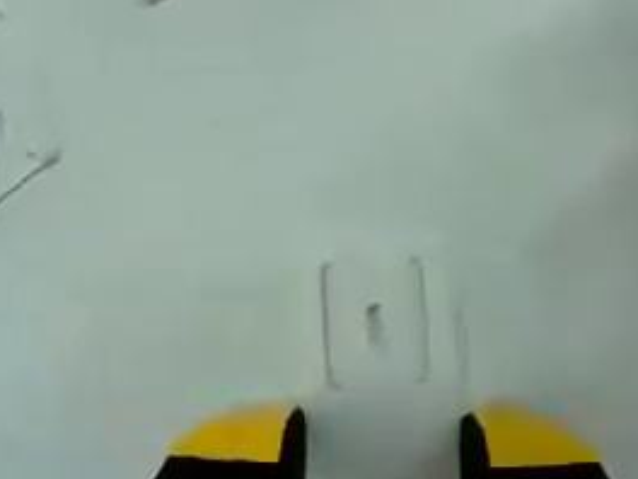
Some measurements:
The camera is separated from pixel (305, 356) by 14.6 centimetres.
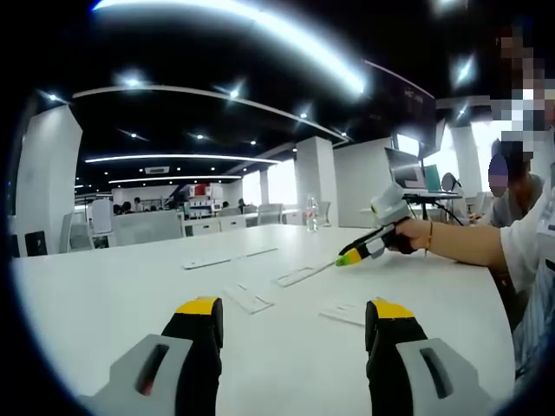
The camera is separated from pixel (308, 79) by 221.0 centimetres.
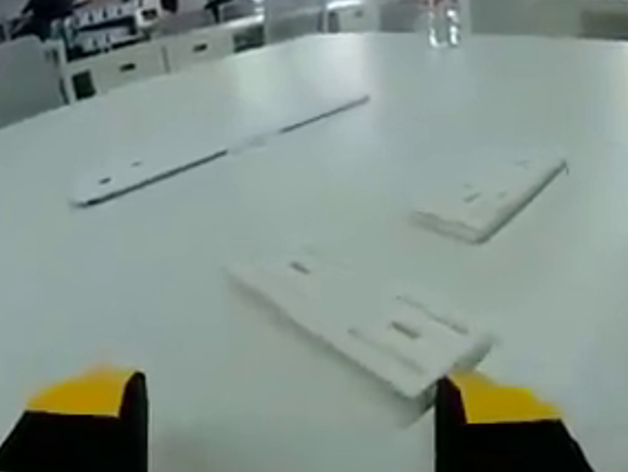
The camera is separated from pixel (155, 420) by 13.6 centimetres.
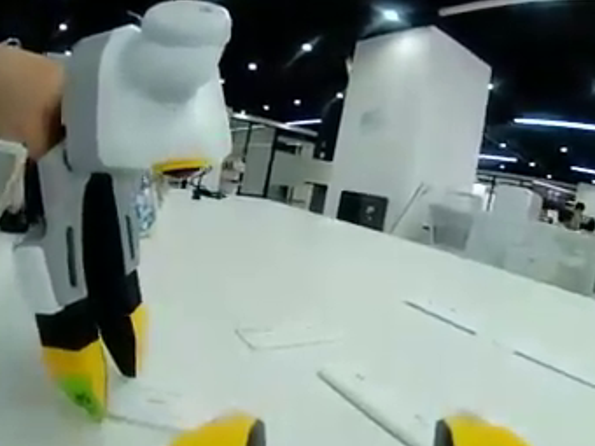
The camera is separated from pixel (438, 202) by 263.1 centimetres.
